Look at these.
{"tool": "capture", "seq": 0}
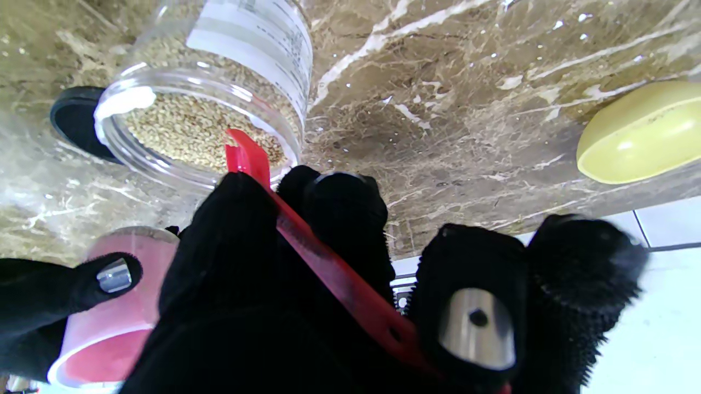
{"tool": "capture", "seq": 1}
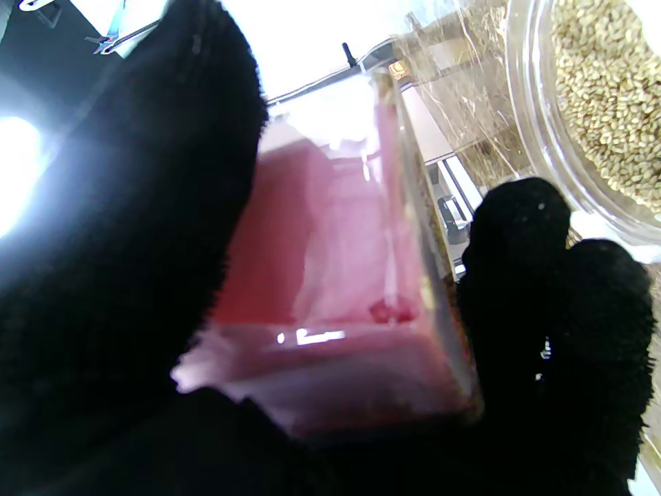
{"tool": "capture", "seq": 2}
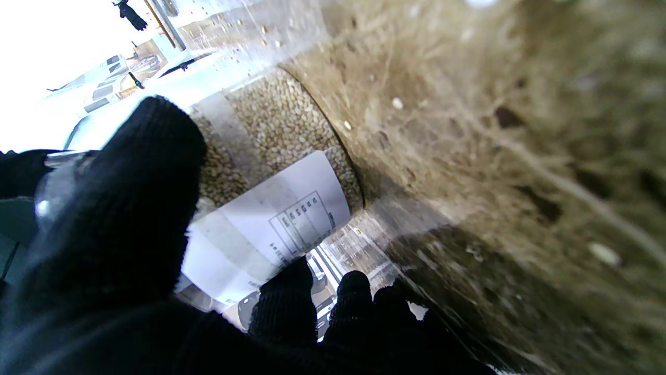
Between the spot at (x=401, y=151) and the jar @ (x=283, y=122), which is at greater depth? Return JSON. {"result": "jar @ (x=283, y=122)"}
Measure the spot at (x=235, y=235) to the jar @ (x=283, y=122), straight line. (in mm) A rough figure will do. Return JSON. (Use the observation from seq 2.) {"result_mm": 42}
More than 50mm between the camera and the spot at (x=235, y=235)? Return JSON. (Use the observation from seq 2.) {"result": true}
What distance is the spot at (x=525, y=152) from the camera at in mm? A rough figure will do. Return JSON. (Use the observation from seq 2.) {"result_mm": 43}
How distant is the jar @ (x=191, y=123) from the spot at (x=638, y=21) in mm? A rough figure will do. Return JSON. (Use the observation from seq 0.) {"result_mm": 254}
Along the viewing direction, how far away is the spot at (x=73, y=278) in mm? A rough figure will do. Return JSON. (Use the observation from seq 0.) {"result_mm": 136}
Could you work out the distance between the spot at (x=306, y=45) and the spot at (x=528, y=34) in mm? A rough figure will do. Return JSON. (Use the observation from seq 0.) {"result_mm": 135}
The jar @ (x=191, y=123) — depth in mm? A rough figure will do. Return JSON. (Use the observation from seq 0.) {"result_mm": 131}
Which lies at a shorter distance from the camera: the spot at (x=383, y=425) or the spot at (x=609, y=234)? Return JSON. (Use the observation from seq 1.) {"result": "spot at (x=383, y=425)"}
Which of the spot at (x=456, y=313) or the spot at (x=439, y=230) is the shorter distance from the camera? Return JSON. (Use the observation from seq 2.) {"result": "spot at (x=439, y=230)"}
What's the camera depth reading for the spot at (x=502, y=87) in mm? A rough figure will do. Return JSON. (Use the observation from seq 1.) {"result_mm": 343}
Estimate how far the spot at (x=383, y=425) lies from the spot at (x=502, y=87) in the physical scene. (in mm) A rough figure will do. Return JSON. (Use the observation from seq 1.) {"result_mm": 358}
